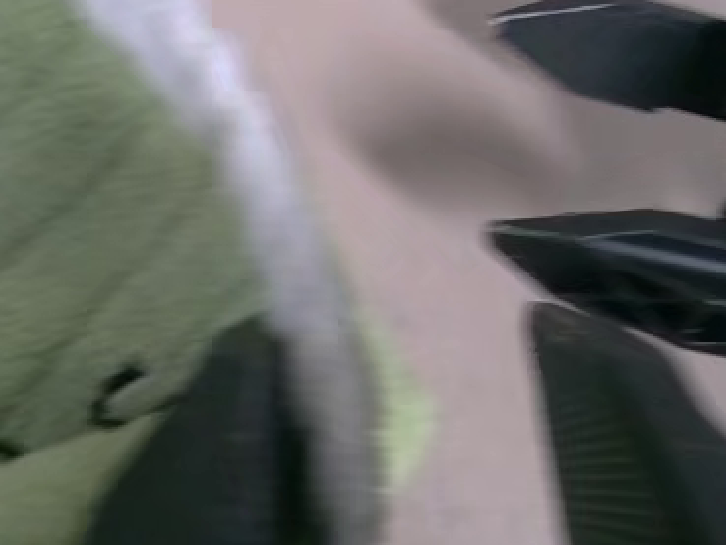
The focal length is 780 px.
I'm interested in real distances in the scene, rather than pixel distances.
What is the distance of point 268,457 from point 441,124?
13.3 centimetres

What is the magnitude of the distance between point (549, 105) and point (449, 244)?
6.7 centimetres

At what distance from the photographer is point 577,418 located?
0.089 m

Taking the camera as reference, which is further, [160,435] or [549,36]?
[549,36]

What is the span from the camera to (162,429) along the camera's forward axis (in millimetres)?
74

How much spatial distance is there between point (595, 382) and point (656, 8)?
14.5 cm

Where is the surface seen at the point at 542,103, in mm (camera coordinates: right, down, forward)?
(51, -48, 221)

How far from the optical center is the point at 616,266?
0.142m

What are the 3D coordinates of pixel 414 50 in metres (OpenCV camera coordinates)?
(0.013, -0.056, 0.193)

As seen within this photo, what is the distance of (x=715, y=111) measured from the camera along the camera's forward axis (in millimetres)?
216

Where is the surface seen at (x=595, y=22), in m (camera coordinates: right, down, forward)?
(0.058, -0.063, 0.194)

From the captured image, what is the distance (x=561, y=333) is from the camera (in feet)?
0.310

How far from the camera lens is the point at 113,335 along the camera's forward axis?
0.105 meters

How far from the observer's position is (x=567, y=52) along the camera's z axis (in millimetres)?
199

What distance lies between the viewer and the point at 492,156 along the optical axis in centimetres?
20.3

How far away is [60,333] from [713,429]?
0.080 metres

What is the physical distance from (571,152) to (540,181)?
0.019 meters

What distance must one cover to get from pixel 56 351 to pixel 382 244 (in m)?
0.076

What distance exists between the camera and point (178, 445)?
0.073 meters
